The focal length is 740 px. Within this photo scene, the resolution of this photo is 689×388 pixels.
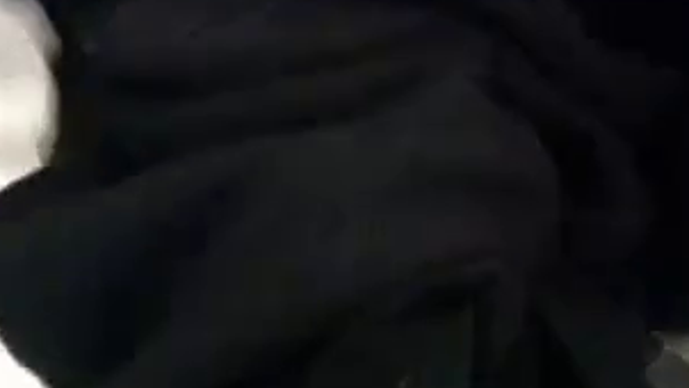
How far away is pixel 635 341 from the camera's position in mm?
70

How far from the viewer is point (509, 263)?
0.094 meters

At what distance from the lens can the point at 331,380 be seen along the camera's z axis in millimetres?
67

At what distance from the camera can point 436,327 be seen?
0.076 meters

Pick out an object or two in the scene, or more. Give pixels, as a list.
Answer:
- black garment (313,181)
